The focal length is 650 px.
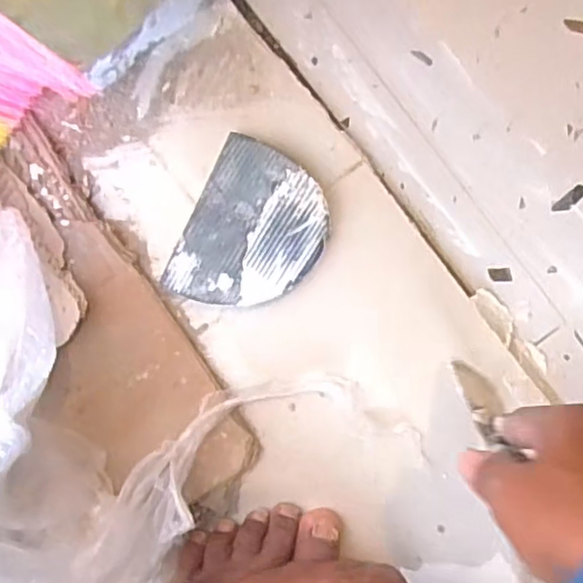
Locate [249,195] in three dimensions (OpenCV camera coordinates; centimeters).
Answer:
(-2.6, -5.9, 39.8)

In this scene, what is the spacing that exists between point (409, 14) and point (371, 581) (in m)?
0.35

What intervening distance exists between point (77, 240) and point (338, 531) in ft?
0.83

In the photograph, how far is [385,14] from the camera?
1.388ft

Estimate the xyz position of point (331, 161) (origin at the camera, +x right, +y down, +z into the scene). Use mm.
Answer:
(25, -83, 412)

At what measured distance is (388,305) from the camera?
0.42 m

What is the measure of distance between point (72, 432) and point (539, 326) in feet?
1.02

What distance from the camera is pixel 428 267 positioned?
41.9 cm

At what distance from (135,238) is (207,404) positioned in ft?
0.38

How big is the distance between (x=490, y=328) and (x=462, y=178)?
0.10 metres

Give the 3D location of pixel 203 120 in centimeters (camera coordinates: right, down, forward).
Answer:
(-5.6, -10.9, 41.3)

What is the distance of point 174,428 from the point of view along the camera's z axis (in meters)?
0.41

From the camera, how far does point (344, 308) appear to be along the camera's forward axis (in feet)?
1.38

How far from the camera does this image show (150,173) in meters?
0.41

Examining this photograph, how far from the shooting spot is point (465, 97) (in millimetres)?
424

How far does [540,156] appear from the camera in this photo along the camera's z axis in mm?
426

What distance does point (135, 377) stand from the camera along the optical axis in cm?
41.4

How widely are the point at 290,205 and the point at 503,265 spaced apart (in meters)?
0.15
